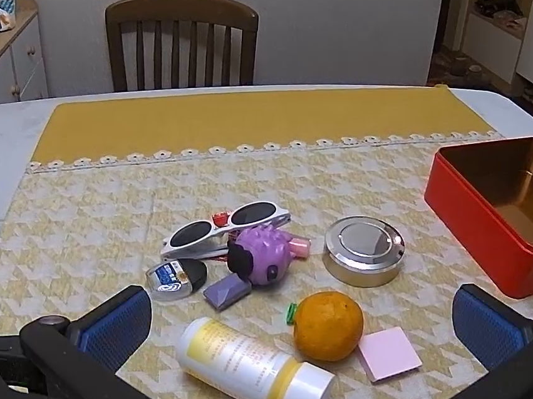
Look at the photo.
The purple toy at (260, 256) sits 379 millimetres from the camera.
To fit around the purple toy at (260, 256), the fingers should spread 54 millimetres.
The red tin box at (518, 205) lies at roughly 549 millimetres from the camera.
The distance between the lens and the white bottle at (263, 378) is 278 millimetres.
